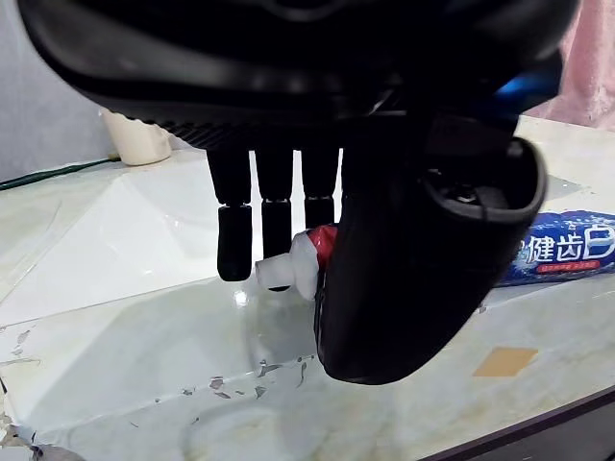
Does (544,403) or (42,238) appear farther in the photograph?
(42,238)

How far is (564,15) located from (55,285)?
28.0cm

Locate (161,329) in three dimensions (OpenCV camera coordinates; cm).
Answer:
(-7.7, 4.3, 14.3)

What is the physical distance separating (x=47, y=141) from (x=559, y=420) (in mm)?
725

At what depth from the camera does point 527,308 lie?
0.475 ft

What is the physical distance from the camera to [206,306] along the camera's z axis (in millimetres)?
153

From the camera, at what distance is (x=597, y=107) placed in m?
0.630

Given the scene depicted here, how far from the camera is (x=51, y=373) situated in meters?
0.128

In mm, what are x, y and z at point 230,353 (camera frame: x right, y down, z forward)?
(-40, 49, 128)

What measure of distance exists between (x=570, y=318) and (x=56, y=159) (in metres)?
0.671

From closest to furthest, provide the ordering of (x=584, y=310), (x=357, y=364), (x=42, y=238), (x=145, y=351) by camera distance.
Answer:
(x=357, y=364)
(x=145, y=351)
(x=584, y=310)
(x=42, y=238)

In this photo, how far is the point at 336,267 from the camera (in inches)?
2.54

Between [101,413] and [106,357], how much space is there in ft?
0.092

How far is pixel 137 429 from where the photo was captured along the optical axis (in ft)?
0.386

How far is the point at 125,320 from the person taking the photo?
151 mm

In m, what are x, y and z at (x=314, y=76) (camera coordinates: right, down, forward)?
(-0.001, -0.027, 0.048)

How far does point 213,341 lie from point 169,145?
434 mm

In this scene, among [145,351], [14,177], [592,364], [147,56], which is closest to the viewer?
[147,56]

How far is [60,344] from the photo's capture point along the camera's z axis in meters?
0.142

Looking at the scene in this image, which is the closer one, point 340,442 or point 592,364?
point 340,442

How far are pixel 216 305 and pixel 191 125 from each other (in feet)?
0.362

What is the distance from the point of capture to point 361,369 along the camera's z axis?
6.8 cm

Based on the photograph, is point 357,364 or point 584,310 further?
point 584,310
